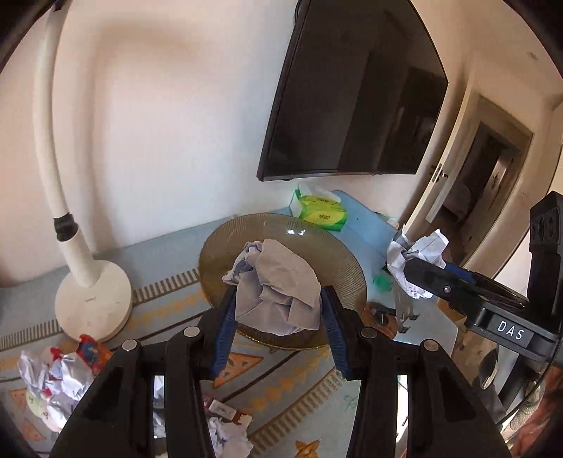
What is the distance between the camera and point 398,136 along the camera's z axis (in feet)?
1.826

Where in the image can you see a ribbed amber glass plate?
[338,254]

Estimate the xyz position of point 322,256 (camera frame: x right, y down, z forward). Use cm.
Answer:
(8.4, 4.1, 41.1)

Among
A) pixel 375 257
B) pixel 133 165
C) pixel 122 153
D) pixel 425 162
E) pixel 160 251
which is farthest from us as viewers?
pixel 425 162

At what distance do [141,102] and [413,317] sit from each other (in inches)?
22.56

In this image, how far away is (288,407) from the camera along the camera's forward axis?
0.222 metres

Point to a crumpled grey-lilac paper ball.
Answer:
(278, 278)

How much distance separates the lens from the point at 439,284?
0.110 m

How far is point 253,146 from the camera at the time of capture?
1.344ft

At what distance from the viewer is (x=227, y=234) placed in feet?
1.200

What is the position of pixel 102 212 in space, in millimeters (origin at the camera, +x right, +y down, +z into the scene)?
(-301, -38, 276)

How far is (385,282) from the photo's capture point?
455 millimetres

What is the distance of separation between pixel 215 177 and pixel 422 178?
6.080 ft

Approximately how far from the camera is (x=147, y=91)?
0.706 ft

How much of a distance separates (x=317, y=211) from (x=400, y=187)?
100.7 cm

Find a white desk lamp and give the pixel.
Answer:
(93, 299)

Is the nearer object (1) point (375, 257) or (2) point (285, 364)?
(2) point (285, 364)

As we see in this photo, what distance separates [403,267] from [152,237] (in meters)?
0.423

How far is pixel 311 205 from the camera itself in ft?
1.762

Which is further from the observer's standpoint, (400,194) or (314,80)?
(400,194)
